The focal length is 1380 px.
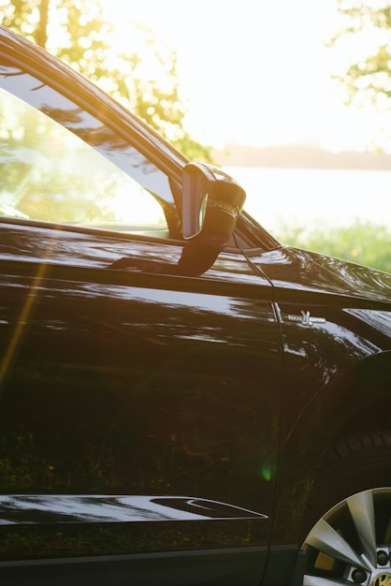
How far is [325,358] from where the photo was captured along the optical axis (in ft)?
12.1

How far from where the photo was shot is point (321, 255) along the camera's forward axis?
3979 mm

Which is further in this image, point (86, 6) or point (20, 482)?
point (86, 6)

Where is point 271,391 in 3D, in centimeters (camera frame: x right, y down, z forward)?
(20, 26, 358)

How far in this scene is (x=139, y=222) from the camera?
3665mm

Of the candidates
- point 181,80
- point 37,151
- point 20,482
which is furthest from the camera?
point 181,80

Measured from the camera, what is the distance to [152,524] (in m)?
3.36

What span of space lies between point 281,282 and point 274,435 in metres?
0.41

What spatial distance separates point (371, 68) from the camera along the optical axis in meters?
11.0

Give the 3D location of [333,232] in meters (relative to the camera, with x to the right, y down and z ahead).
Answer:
(2.05, -0.90, 20.38)

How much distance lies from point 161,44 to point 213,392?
658 centimetres

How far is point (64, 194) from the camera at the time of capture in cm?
373

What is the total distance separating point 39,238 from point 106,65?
6.63m

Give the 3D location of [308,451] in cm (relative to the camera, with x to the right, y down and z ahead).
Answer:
(30, 42, 365)

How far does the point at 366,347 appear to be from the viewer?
377 cm

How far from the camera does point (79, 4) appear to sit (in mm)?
9891

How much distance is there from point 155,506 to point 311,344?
63cm

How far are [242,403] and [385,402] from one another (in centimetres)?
63

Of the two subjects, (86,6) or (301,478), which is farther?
(86,6)

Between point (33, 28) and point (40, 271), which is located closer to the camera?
point (40, 271)

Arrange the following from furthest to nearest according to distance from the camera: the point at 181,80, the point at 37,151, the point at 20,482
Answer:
the point at 181,80
the point at 37,151
the point at 20,482

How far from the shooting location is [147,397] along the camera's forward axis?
3375 mm

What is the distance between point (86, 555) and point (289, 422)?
0.67 meters
